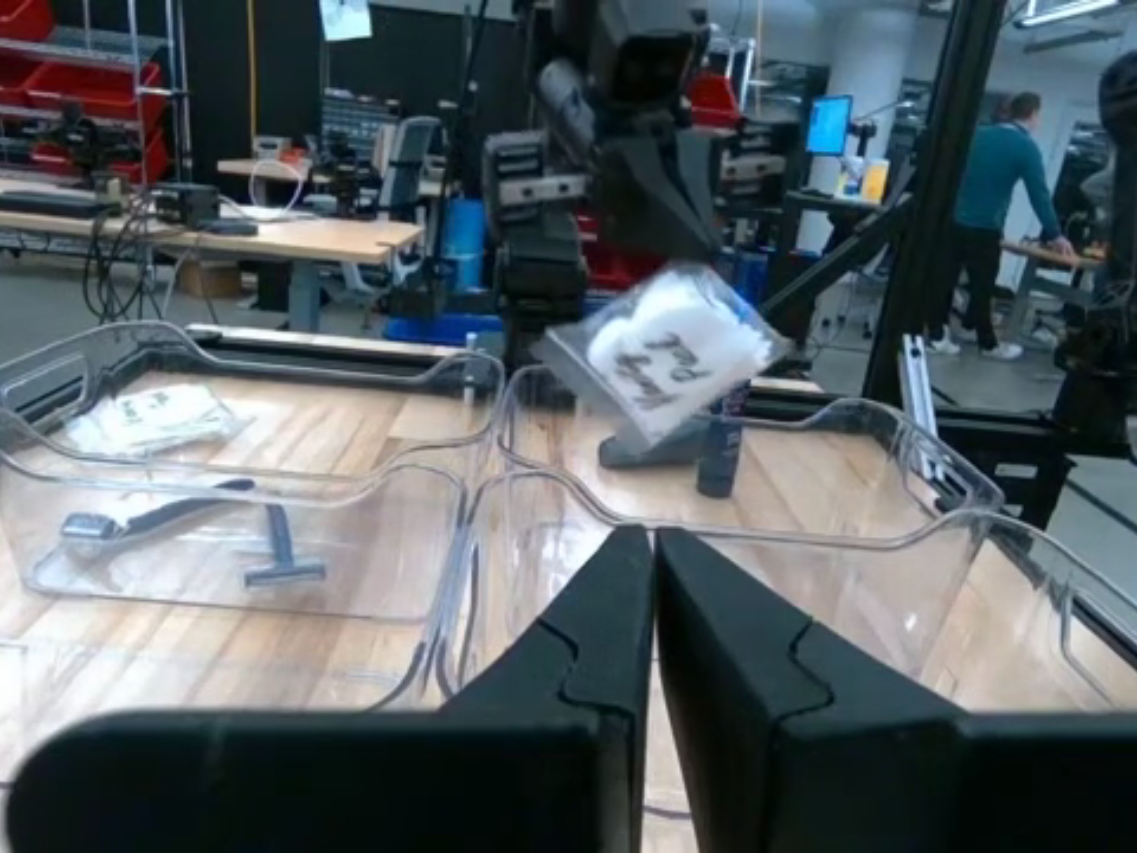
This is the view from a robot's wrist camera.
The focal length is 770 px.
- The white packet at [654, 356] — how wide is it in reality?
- 97 mm
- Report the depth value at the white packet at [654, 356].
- 389 mm
